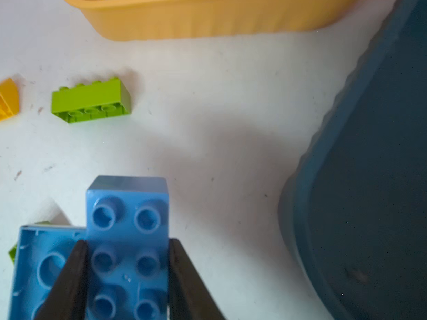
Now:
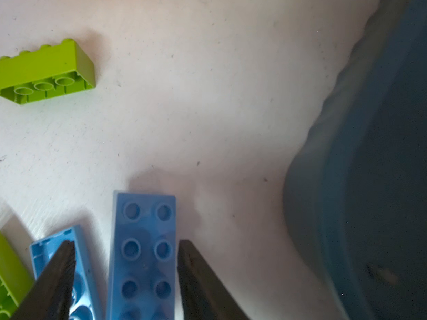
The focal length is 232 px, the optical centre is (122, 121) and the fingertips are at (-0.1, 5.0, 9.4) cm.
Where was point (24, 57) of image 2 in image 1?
[80, 89]
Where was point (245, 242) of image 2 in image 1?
[248, 245]
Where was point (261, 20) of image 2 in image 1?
[265, 70]
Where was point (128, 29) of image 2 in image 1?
[159, 70]
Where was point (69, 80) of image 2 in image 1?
[112, 107]
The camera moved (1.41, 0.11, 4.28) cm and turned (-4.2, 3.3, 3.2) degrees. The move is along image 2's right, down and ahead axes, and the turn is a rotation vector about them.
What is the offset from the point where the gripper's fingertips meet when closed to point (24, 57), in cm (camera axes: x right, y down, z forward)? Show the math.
In image 1: (80, 89)
Lens distortion: small
Corrected for the turn = (80, 89) rotated by (4.2, -3.3, -3.2) degrees = (63, 74)
Parallax in x = 63 − 24 = 39 px
Pixels from centre = 63 − 122 = -59 px
Depth = (focal length × move right − pixels from centre × move ahead) / parallax = (232 × 1.41 − (-59) × 4.28) / 39 = (327.12 − (-252.52)) / 39 = 579.64 / 39 = 14.9 cm
Right of the camera ≈ -6.3 cm
Down from the camera ≈ -3.9 cm
Offset = (right, down, depth) − fingertips = (-6.3, -3.9, 14.9) − (-0.1, 5.0, 9.4) = (-6.2, -8.9, 5.5) cm
Would closing now pinch that exact spot? no
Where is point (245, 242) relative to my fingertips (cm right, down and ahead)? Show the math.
In image 1: (248, 245)
Lens distortion: small
Corrected for the turn = (248, 245) rotated by (4.2, -3.3, -3.2) degrees = (233, 214)
Parallax in y = 214 − 242 = -28 px
Pixels from centre = 214 − 121 = 93 px
Depth = (focal length × move down − pixels from centre × move ahead) / parallax = (232 × 0.11 − 93 × 4.28) / (-28) = (25.52 − 398.04) / (-28) = -372.52 / (-28) = 13.3 cm
Right of the camera ≈ 7.1 cm
Down from the camera ≈ 6.5 cm
Offset = (right, down, depth) − fingertips = (7.1, 6.5, 13.3) − (-0.1, 5.0, 9.4) = (7.2, 1.5, 3.9) cm
Would closing now pinch that exact spot? no
